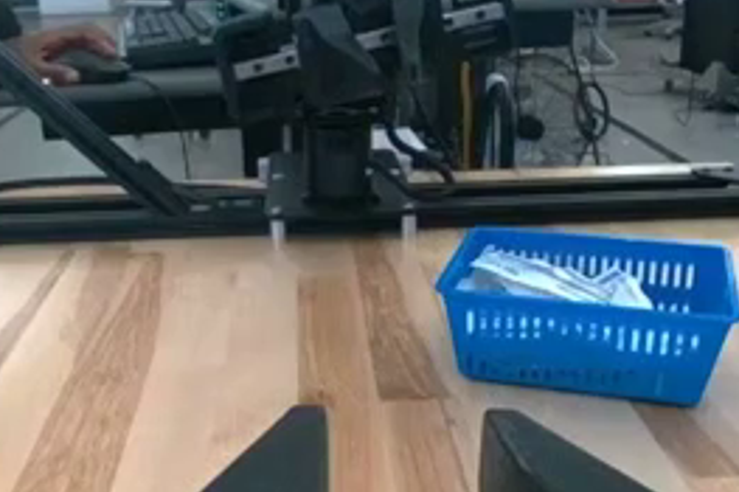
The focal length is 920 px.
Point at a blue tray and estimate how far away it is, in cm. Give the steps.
Pixel: (532, 341)
Edges: (446, 305), (729, 326)
Size in pixels = √((729 - 446)² + (326 - 305)²) = 284 px
True size ≈ 13.8 cm
Depth = focal length × true size / size in pixels = 920 × 13.8 / 284 = 44.7 cm
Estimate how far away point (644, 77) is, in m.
3.885
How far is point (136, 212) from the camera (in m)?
0.772
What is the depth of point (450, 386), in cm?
50.1
